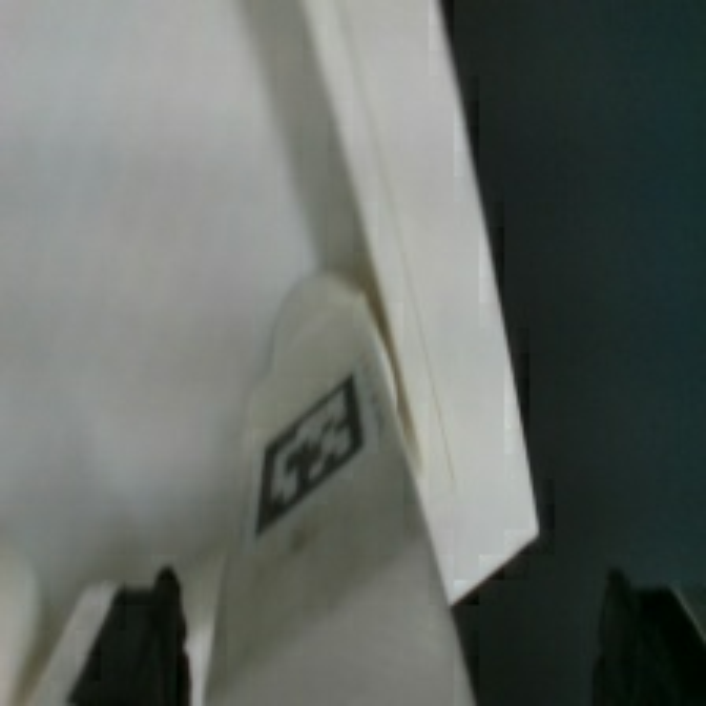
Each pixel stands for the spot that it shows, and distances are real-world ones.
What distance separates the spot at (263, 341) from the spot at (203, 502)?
3.5 cm.

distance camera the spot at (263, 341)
14.9 cm.

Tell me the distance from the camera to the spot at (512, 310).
16.2 cm.

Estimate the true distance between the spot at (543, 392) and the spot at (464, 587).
5.0 cm.

